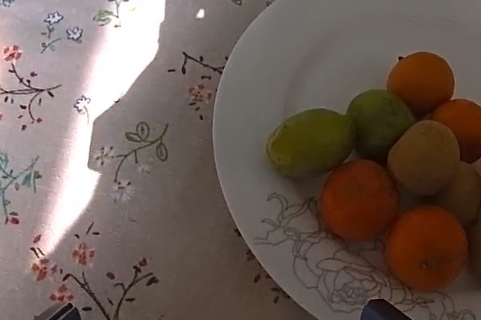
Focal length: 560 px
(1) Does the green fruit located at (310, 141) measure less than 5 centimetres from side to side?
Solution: yes
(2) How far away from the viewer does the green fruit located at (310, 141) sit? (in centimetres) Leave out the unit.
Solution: 21.5
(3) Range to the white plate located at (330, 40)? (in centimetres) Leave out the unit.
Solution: 26.3
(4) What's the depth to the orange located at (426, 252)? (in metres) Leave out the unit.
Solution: 0.196
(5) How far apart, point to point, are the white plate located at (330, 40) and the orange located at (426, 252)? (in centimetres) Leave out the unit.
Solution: 11.9
